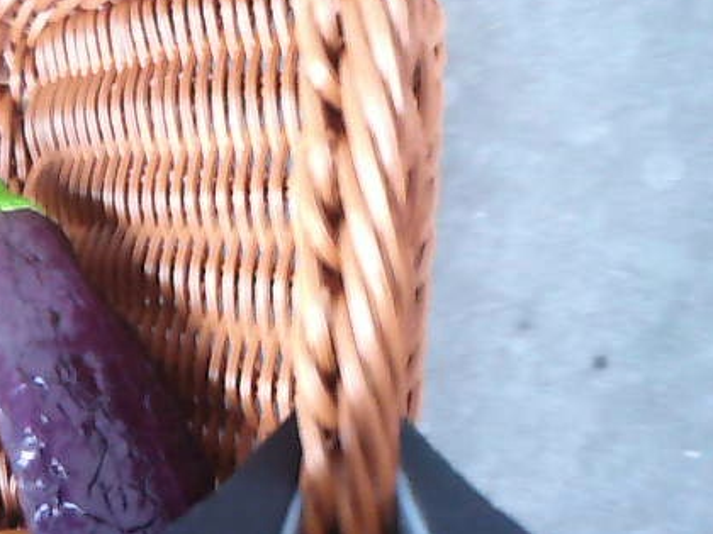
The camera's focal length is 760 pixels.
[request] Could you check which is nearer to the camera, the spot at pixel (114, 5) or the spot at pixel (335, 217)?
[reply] spot at pixel (335, 217)
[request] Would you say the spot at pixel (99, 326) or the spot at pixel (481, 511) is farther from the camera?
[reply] spot at pixel (99, 326)
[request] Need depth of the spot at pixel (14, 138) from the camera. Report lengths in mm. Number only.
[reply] 238
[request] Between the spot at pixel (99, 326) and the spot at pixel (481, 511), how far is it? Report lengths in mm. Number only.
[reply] 120
